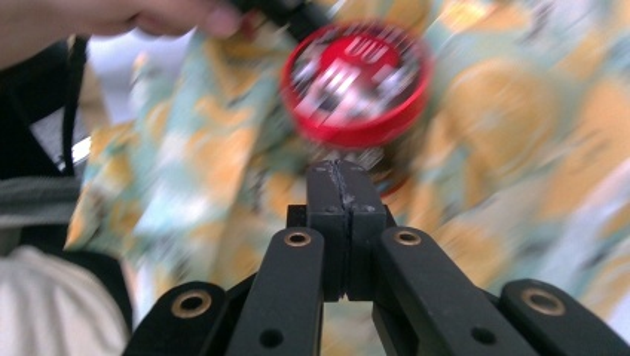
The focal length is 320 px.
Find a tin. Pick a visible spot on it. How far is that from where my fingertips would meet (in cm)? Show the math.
Where the fingertips would meet: at (339, 196), depth ≈ 11.2 cm
Tin: at (357, 82), depth ≈ 13.5 cm
Forward = object depth - fingertip depth = 13.5 - 11.2 = 2.3 cm
Right of the fingertips ≈ 0.9 cm
Down from the fingertips ≈ -4.6 cm
Distance = √(forward² + right² + down²) = √(2.3² + 0.9² + (-4.6)²) = 5.2 cm
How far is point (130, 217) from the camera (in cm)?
20.9
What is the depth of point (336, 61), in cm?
14.3
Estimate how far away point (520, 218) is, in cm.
15.4
